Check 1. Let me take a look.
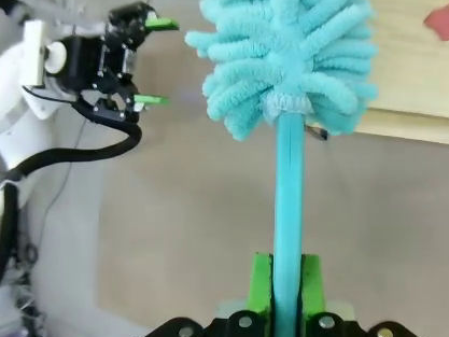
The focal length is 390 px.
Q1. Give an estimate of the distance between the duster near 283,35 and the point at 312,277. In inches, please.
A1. 3.2

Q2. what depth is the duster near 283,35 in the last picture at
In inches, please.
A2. 4.8

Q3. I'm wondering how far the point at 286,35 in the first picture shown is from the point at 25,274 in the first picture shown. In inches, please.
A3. 91.4

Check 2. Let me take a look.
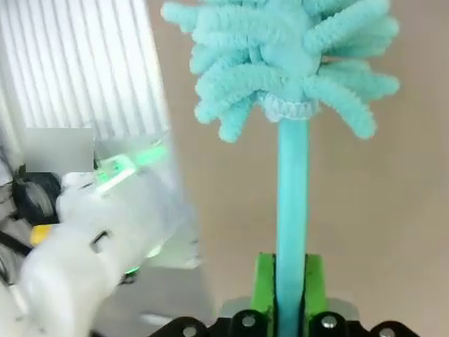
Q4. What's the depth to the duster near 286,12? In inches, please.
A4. 3.8

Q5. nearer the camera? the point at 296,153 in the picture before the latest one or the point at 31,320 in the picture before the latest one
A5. point at 296,153 in the picture before the latest one

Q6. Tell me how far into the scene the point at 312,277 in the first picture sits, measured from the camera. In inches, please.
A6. 4.9

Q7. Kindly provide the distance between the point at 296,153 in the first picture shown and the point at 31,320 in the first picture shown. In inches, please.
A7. 92.7

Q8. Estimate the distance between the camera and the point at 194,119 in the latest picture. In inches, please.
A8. 15.1

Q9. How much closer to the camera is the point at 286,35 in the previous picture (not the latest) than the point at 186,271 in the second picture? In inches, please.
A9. 61.0

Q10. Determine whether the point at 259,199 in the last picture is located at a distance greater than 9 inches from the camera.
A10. yep

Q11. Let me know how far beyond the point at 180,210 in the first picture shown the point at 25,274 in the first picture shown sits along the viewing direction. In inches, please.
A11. 52.5

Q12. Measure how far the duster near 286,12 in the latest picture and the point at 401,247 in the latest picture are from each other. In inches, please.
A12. 13.2

